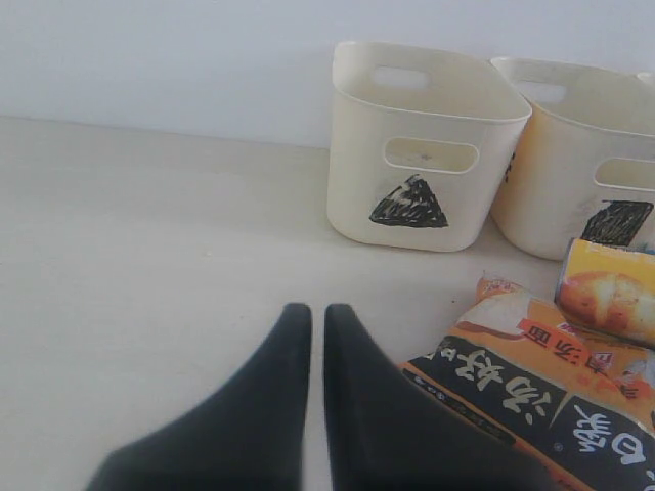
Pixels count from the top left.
Operator: Please tell me the depth of point [23, 50] as seen from the camera. (Unit: cm)
Robot: Close to 61.2 cm.
Operator: Nearer to camera: point [394, 377], or point [218, 350]?
Robot: Point [394, 377] is closer to the camera.
Operator: Determine whether point [289, 366] or point [473, 155] is closer to the camera.
Robot: That's point [289, 366].
Operator: Please report the distance between the lens and point [90, 176]. (Unit: cm)
Robot: About 54.9 cm.
Operator: Under 10 cm from the camera, point [497, 448]?
Robot: Yep.
Operator: Using depth, how far is point [218, 350] from point [289, 366]? (Unit: cm)
Robot: Just about 29.3 cm.
